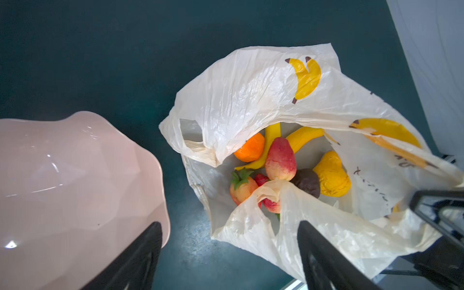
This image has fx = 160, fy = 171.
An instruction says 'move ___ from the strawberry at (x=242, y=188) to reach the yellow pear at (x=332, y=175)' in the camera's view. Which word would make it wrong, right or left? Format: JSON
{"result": "left"}
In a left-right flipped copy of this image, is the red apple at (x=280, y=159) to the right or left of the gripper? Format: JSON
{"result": "left"}
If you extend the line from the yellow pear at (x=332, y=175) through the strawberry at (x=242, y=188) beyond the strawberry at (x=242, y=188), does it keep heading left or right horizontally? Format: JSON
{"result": "left"}
